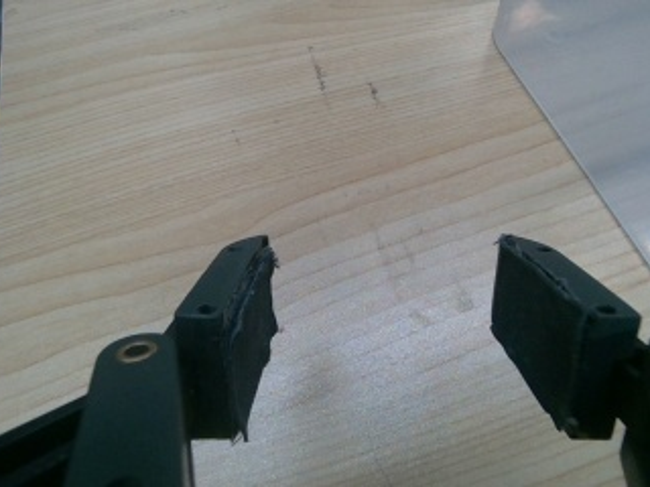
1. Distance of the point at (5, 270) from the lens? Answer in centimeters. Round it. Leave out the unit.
17
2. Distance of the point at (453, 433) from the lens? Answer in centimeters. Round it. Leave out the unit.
13
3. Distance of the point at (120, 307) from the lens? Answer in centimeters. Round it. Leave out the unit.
16
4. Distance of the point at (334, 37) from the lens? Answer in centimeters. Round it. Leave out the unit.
21
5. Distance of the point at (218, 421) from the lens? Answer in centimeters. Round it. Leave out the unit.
7
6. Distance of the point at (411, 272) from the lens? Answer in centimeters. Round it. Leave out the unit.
16
